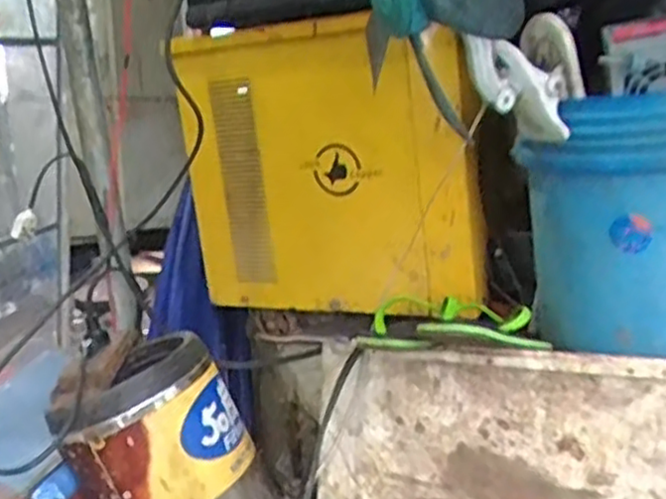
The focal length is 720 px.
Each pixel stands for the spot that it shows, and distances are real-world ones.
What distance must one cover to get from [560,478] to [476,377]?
14.5 centimetres

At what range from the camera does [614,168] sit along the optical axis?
0.81 m

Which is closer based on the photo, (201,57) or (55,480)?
(55,480)

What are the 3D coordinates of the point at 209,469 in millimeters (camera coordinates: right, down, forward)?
(-164, 294, 950)

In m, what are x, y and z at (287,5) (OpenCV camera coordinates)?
(-0.069, -0.367, 1.073)

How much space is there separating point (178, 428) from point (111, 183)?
492 millimetres

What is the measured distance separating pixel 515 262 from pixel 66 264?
2.912 feet

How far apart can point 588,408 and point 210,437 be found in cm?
48.8

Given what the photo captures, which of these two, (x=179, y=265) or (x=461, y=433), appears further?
(x=179, y=265)

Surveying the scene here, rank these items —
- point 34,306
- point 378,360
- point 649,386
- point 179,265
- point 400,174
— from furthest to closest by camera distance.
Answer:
point 179,265, point 34,306, point 400,174, point 378,360, point 649,386

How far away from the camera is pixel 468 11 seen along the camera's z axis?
2.134 ft

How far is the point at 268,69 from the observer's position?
1121 millimetres

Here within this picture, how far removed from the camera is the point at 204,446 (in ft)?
3.14

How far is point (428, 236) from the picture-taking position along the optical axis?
1.07m

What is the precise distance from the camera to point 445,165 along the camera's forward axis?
40.09 inches

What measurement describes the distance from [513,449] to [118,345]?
65.0cm

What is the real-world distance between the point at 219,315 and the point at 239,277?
0.930ft

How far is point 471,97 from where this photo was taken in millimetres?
1005

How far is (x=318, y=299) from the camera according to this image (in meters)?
1.18

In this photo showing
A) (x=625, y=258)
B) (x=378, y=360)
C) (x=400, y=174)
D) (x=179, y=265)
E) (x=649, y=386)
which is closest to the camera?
(x=649, y=386)

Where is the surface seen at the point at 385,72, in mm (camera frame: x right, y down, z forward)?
(77, -260, 1054)

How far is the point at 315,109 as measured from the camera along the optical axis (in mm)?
1104
